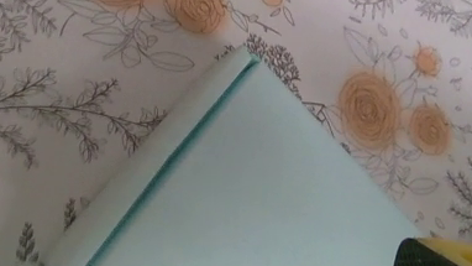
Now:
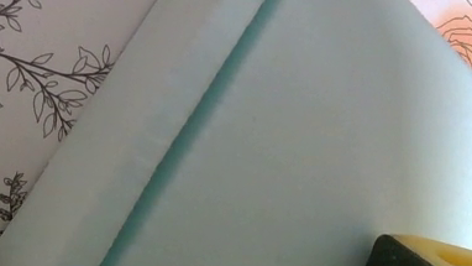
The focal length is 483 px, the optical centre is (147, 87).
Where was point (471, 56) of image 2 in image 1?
[375, 96]
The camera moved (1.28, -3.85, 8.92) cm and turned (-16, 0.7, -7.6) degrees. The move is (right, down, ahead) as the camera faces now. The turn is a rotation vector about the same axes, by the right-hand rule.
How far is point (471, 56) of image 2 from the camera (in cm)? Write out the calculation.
In image 1: (375, 96)
Lens distortion: small
With the camera's turn undone = (375, 96) rotated by (16, -0.7, 7.6) degrees = (379, -10)
Disparity in x = 379 − 471 = -92 px
Pixels from centre = 379 − 147 = 232 px
Depth = (focal length × move right − pixels from centre × move ahead) ÷ disparity = (483 × 1.28 − 232 × 8.92) ÷ (-92) = (618.24 − 2069.44) ÷ (-92) = -1451.2 ÷ (-92) = 15.8 cm
